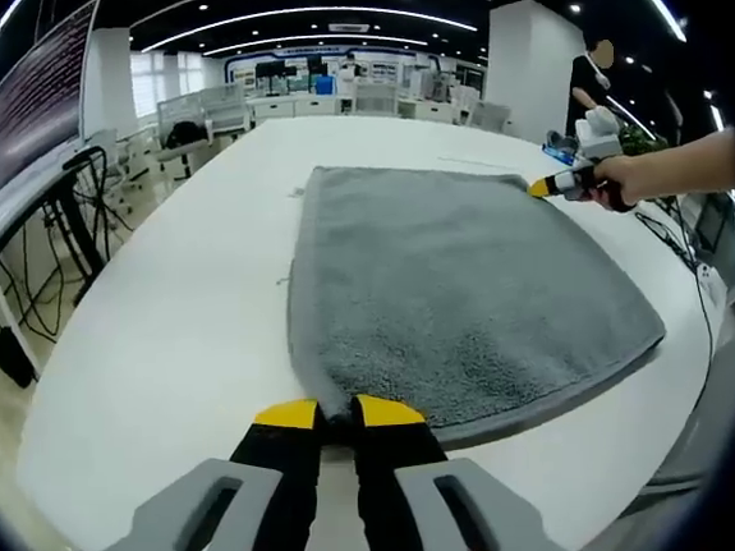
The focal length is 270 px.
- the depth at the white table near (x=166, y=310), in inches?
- about 6.2 in
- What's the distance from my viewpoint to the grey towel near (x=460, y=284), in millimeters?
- about 186 mm
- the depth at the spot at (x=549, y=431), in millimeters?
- about 109 mm
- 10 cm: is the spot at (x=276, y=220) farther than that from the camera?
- yes
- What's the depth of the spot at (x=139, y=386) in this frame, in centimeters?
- about 11.0 cm
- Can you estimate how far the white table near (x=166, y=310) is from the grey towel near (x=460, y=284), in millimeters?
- about 216 mm
